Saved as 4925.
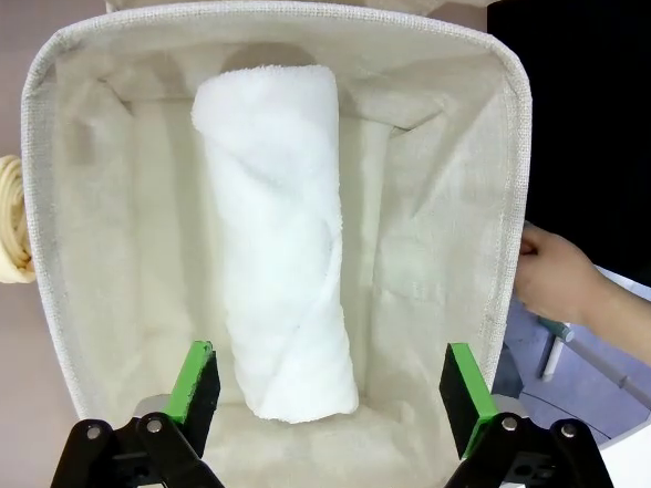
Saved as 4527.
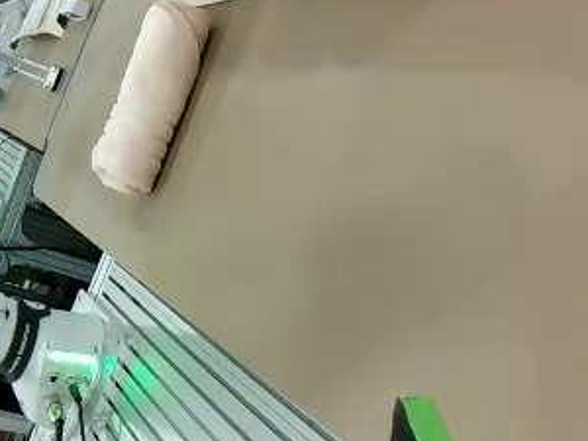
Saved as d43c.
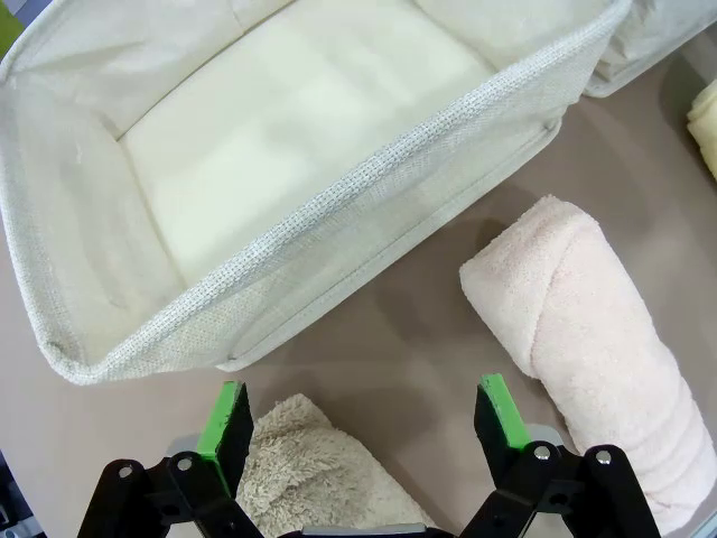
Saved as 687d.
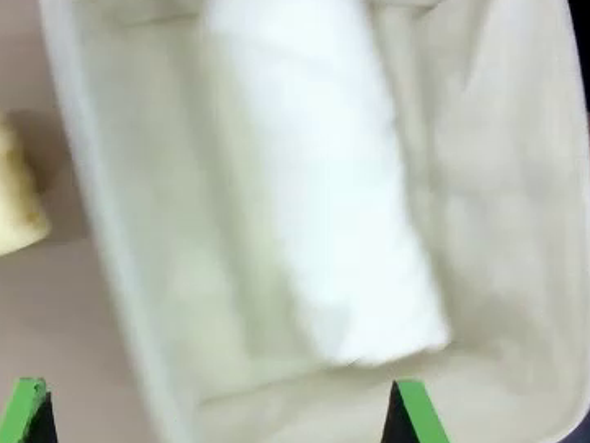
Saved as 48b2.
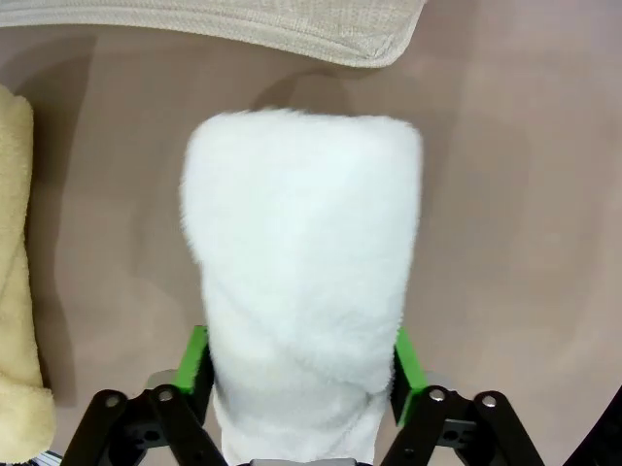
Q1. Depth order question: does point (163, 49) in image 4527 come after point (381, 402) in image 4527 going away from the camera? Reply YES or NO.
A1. YES

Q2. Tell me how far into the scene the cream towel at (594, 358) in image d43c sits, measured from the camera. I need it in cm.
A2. It's 16.6 centimetres away.

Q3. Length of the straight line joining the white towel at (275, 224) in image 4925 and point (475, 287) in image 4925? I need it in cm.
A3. Just about 11.6 centimetres.

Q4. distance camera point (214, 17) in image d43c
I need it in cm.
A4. Estimated at 23.2 centimetres.

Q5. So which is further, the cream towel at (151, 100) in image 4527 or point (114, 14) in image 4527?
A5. Point (114, 14) in image 4527, by depth.

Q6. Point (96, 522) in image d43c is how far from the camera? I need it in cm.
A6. It's roughly 6.6 centimetres from the lens.

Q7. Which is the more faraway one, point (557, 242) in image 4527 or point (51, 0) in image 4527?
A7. It would be point (51, 0) in image 4527.

